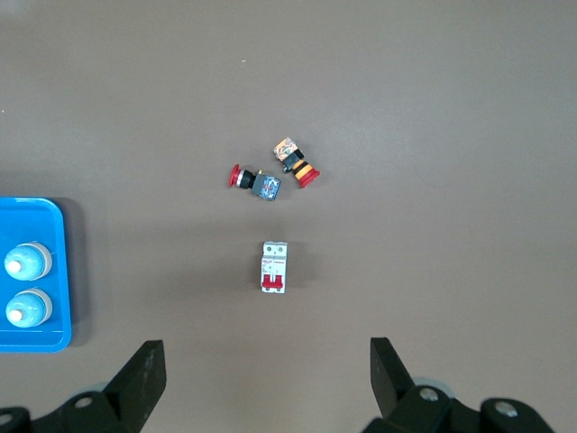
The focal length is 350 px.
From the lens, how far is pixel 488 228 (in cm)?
57.0

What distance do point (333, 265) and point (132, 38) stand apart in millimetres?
488

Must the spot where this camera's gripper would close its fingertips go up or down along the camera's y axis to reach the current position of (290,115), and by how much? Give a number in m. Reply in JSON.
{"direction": "up", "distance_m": 0.222}

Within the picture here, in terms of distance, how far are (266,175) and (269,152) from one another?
0.150 ft

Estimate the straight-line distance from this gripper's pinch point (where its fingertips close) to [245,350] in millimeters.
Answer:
480

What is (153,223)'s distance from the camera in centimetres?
58.4

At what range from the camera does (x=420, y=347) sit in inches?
23.55

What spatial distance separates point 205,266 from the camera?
23.25 inches

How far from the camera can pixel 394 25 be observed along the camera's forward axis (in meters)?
0.53

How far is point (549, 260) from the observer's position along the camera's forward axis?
22.56 inches

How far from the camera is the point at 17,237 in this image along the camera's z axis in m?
0.59

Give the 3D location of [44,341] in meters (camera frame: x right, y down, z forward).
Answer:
(-0.419, 0.211, 0.589)

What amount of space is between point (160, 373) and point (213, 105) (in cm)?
48.3

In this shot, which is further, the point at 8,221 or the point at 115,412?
the point at 8,221

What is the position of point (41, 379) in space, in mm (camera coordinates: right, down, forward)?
(-451, 292, 626)

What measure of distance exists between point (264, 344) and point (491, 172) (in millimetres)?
473

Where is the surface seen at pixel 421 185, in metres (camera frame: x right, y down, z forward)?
(0.212, -0.053, 0.564)

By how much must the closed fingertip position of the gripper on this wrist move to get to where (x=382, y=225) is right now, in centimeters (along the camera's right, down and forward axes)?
(16.2, -4.8, 41.0)

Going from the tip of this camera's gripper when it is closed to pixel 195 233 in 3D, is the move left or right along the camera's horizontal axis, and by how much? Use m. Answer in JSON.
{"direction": "left", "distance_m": 0.149}

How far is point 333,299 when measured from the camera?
592mm

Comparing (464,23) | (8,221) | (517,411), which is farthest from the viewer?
(8,221)

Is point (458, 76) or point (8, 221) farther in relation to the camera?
point (8, 221)

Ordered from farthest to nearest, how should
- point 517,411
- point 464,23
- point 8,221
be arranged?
point 8,221 > point 464,23 > point 517,411

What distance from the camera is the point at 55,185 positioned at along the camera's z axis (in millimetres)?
580

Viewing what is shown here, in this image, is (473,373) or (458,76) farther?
(473,373)

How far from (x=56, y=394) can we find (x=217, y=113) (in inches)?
22.95

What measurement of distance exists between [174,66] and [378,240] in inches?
17.01
